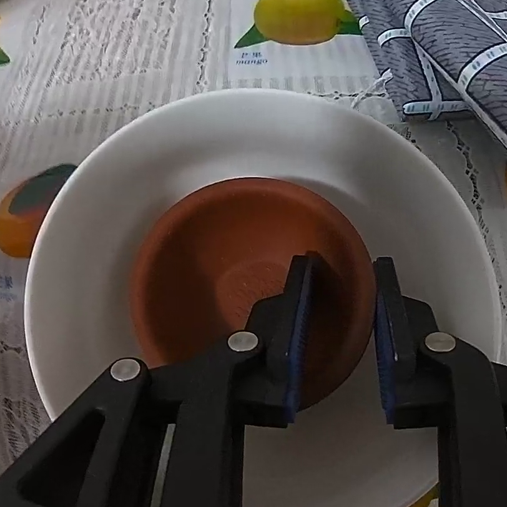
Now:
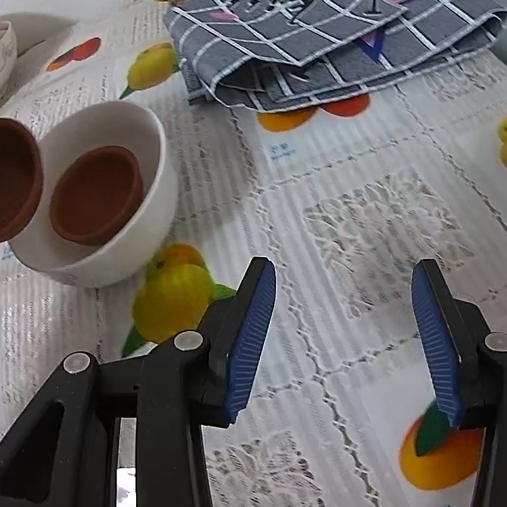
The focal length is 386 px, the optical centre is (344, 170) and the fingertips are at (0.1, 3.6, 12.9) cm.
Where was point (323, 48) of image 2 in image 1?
out of view
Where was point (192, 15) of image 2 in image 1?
out of view
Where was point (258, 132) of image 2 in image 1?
[504, 208]
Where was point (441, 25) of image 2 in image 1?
out of view
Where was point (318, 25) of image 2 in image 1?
out of view
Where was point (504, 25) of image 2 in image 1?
out of view
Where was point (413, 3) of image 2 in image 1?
out of view
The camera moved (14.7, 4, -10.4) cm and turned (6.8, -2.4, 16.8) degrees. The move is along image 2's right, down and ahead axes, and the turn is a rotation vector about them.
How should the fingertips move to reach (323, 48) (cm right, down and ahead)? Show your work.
Same point in image 1: out of view, so can't triangulate
Estimated depth ≈ 27.1 cm
Right of the camera ≈ -1.5 cm
Down from the camera ≈ -8.9 cm
From the fingertips = (right, down, depth) - fingertips = (-1.5, -8.9, 27.1) - (0.1, 3.6, 12.9) = (-1.6, -12.5, 14.2) cm
If I closed now, would that point be between the fingertips? no
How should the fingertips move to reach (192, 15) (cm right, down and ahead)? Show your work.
Same point in image 1: out of view, so can't triangulate
Estimated depth ≈ 29.1 cm
Right of the camera ≈ -12.9 cm
Down from the camera ≈ -13.2 cm
From the fingertips = (right, down, depth) - fingertips = (-12.9, -13.2, 29.1) - (0.1, 3.6, 12.9) = (-13.0, -16.8, 16.2) cm
If I closed now, would that point be between the fingertips? no
